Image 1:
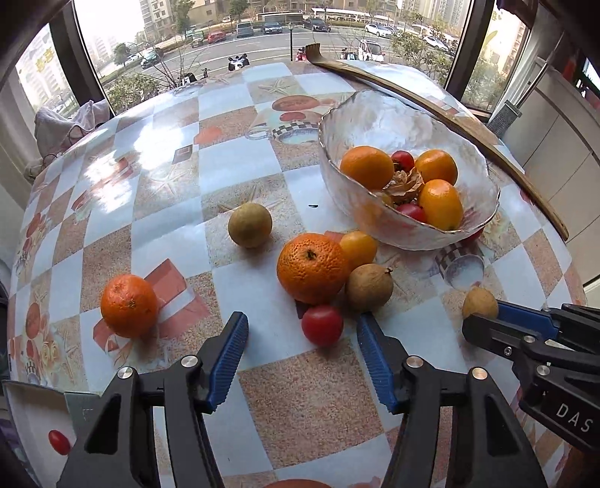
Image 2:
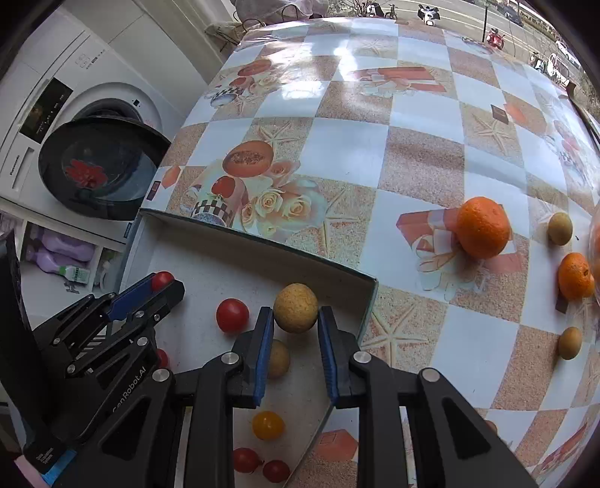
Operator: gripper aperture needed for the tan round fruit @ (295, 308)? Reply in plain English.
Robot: Looks like 2.3cm.
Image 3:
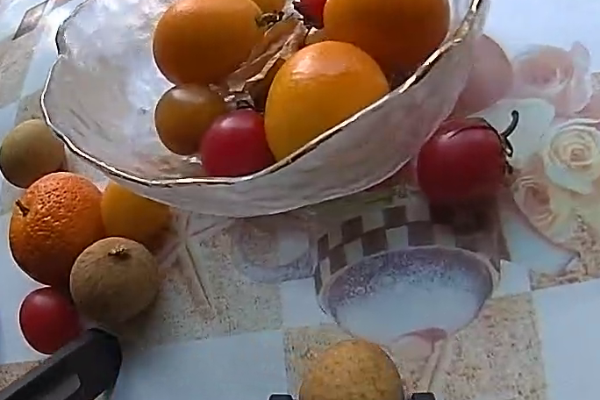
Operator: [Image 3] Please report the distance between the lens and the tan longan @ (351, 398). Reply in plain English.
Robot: Close to 11.2cm.
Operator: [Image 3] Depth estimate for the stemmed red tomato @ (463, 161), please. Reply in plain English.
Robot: Estimated at 12.7cm.
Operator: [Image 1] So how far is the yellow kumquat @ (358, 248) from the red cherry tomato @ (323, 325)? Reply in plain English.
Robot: I'd say 4.5cm.
